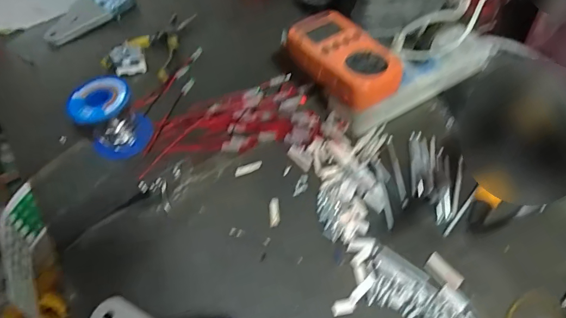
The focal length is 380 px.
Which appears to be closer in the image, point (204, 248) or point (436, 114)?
point (204, 248)

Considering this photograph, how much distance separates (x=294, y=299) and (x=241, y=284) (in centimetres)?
4.6

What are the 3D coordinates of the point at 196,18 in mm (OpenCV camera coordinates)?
(-128, -206, 570)

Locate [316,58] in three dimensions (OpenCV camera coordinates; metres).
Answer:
(0.036, -0.105, 0.405)

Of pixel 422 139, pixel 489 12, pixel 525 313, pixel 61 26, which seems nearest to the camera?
pixel 525 313

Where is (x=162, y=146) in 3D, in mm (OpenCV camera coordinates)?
(-131, -13, 421)

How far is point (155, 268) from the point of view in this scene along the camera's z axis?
0.328 meters

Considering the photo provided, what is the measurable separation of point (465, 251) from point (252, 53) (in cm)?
44.4

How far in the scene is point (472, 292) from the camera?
0.982ft

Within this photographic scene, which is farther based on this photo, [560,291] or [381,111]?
[381,111]

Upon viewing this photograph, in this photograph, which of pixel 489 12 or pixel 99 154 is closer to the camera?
pixel 99 154

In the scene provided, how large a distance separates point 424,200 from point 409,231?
37 millimetres

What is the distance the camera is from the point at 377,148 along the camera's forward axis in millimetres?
395

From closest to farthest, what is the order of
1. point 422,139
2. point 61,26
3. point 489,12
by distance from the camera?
point 422,139, point 489,12, point 61,26

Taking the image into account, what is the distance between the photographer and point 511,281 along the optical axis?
0.302 meters

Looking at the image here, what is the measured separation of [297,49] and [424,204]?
8.05 inches

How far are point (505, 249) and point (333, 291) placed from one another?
0.151 metres

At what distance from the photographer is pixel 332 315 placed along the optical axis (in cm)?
29.8

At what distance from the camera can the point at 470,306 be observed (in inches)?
11.45

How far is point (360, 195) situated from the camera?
0.363 meters

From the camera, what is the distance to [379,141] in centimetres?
40.3

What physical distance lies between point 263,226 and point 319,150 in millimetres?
102

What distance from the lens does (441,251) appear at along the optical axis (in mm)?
321
